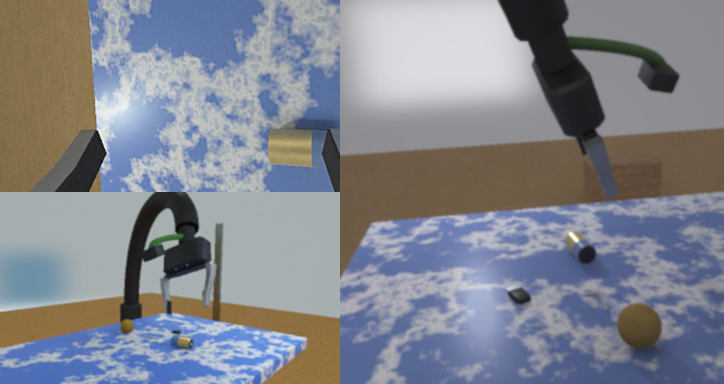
What's the as-the-crow-flies distance from the spot at 319,66 to the battery located at 296,148? Use centimetres. Reply in plain English.
Answer: 6.0 centimeters
Which one is more distant from the lens: the spot at 126,80 or the battery located at 296,148? Reply in plain English.
Answer: I'd go with the spot at 126,80.
Quick check: how far is the spot at 43,120 from the spot at 126,80? Use centimetres. Reply in plain English.
Answer: About 135.9 centimeters apart.
How far into the scene is the spot at 319,66, counting from the camera? Use centimetres. Reply in plain English.
Answer: Its depth is about 18.8 centimeters.
